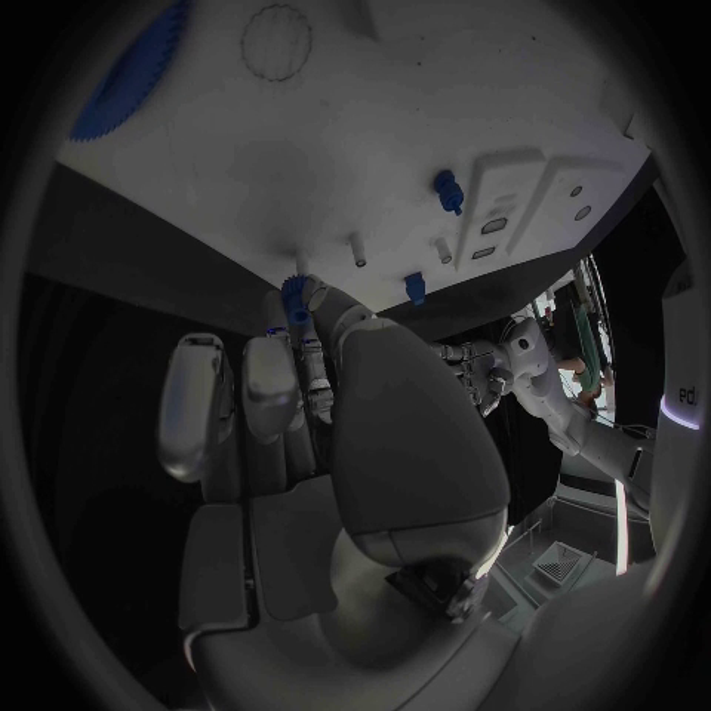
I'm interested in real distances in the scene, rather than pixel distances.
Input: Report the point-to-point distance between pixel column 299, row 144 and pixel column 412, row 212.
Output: 0.08 m
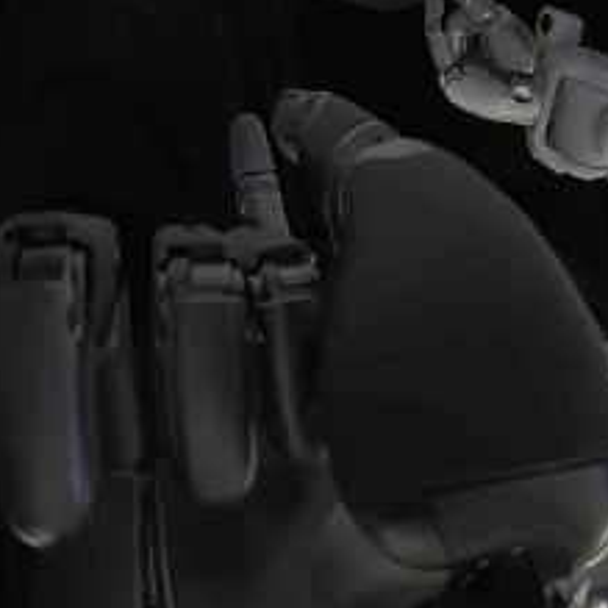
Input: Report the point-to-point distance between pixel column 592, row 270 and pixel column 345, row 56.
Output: 1.01 m
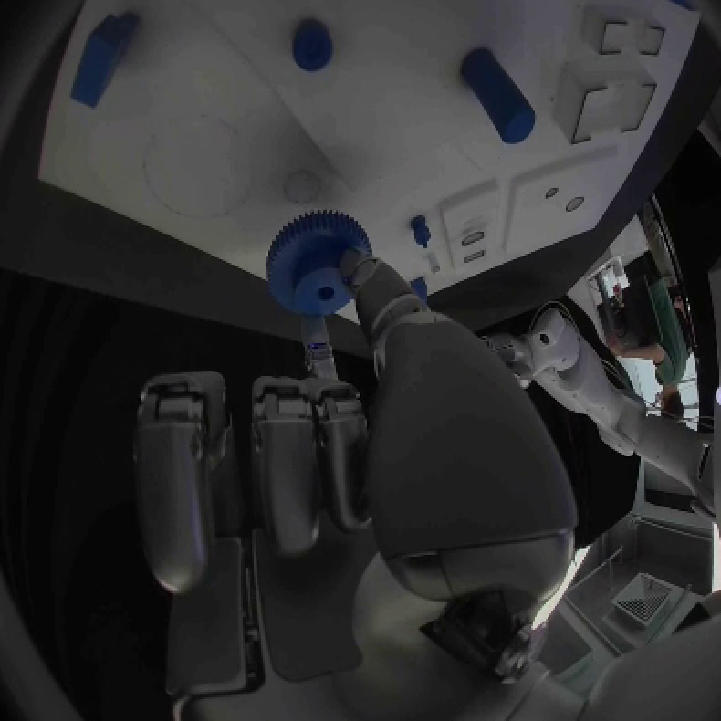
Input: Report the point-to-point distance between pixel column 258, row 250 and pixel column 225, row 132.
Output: 0.09 m
